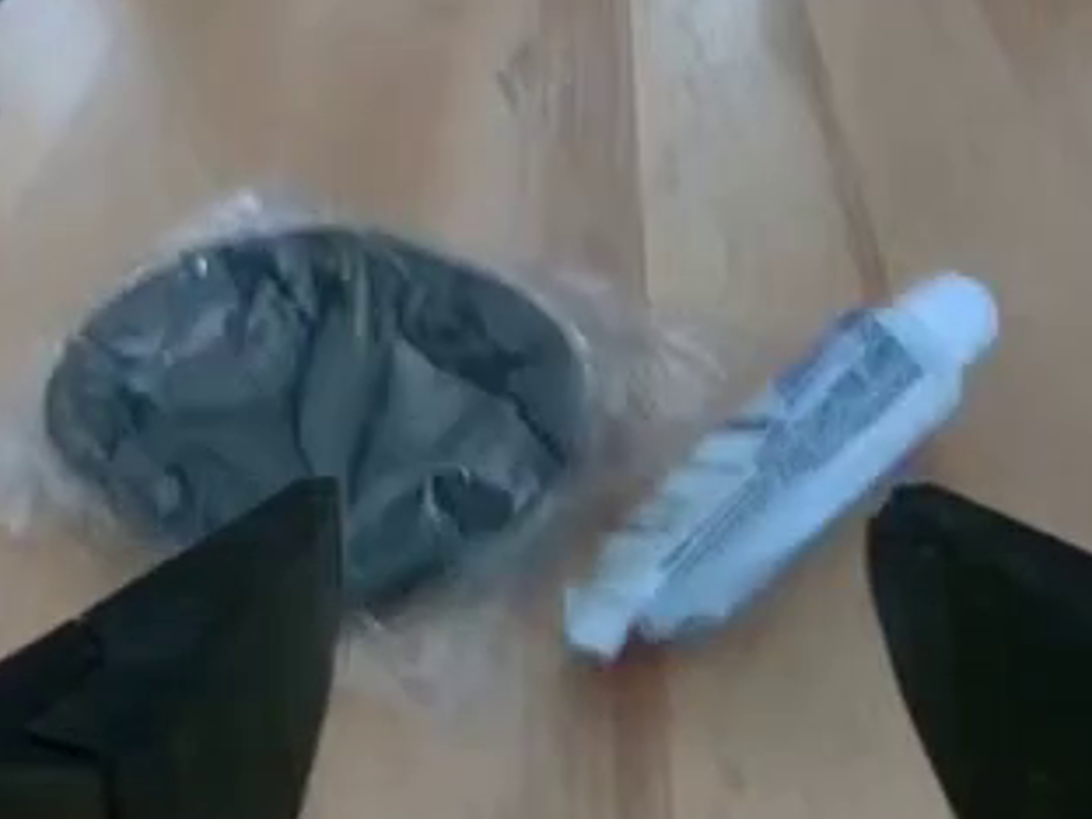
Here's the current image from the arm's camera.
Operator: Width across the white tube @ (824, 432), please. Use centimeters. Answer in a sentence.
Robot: To grasp the white tube @ (824, 432), the gripper must open about 2.1 cm.
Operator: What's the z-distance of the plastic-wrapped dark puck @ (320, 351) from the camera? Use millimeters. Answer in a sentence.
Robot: The camera is separated from the plastic-wrapped dark puck @ (320, 351) by 194 mm.
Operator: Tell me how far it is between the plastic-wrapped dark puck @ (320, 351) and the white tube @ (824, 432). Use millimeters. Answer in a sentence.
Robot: The real-world distance between the plastic-wrapped dark puck @ (320, 351) and the white tube @ (824, 432) is approximately 83 mm.
